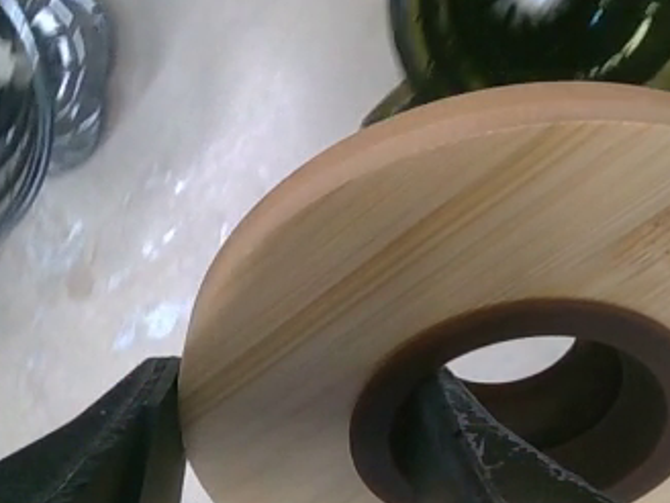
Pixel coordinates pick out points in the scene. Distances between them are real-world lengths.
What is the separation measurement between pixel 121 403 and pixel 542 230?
6.5 cm

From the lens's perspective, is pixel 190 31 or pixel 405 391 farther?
pixel 190 31

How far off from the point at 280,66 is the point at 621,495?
196 millimetres

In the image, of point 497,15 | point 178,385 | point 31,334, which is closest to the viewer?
point 178,385

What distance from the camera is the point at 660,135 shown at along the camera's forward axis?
102 millimetres

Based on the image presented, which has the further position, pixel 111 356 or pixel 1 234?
pixel 111 356

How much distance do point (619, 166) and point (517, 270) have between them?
0.82 inches

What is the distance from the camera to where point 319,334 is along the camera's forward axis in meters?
0.123

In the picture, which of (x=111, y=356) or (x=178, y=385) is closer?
(x=178, y=385)

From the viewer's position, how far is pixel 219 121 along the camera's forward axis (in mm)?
299

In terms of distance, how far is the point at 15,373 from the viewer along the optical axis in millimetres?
340

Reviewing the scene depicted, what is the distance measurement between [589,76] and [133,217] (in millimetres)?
178

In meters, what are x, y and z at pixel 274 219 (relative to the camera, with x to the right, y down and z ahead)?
(-0.009, -0.004, 0.112)

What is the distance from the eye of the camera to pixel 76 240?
0.318 meters

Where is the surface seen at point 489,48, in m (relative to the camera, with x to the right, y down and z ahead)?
(0.053, -0.070, 0.271)

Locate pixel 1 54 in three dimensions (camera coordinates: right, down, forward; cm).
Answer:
(-12.4, -7.3, 29.4)

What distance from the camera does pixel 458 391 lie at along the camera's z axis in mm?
121

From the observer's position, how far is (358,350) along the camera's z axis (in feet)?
0.412

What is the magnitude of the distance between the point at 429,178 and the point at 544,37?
18.7 centimetres

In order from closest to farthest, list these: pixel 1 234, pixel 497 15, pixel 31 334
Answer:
pixel 1 234
pixel 497 15
pixel 31 334

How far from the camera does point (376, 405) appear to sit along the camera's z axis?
13.3 cm

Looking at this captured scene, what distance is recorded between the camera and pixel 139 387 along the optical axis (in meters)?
0.123

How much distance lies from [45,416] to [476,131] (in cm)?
29.7
